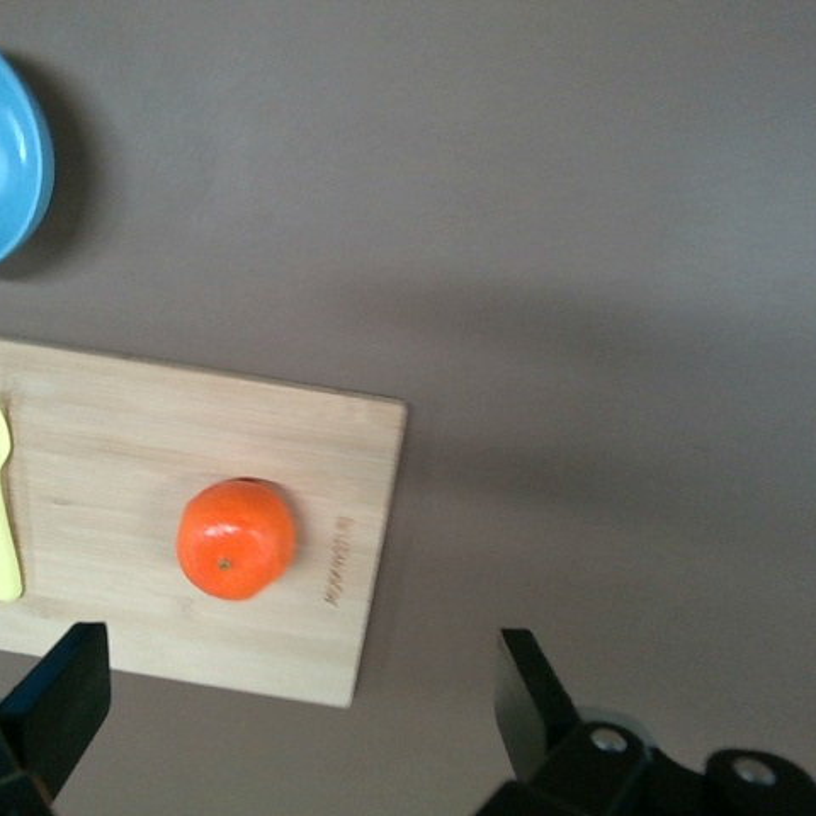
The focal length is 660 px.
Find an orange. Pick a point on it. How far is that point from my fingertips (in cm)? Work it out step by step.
Where the fingertips would meet: pixel (303, 664), depth ≈ 16.4 cm
Orange: pixel (235, 534), depth ≈ 39.6 cm
Ahead = object depth - fingertip depth = 39.6 - 16.4 = 23.2 cm
Right of the fingertips ≈ -5.6 cm
Down from the fingertips ≈ 0.9 cm
Total distance = √(ahead² + right² + down²) = √(23.2² + (-5.6)² + 0.9²) = 23.9 cm
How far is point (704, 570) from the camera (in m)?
0.467
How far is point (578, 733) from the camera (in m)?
0.111
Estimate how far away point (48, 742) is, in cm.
12.2
